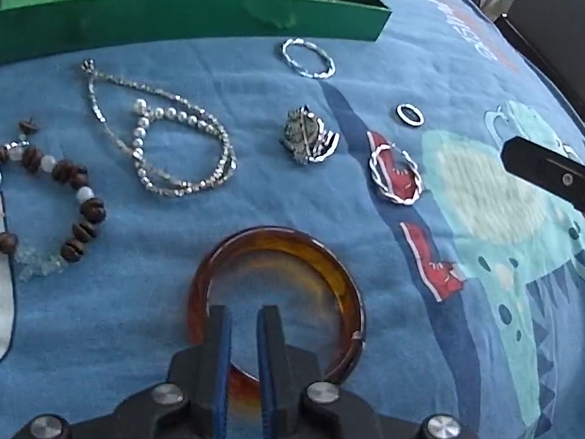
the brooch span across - 1.2 inches.
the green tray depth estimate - 8.6 inches.
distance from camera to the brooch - 7.9 inches.
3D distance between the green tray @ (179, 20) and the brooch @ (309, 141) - 4.3 inches.
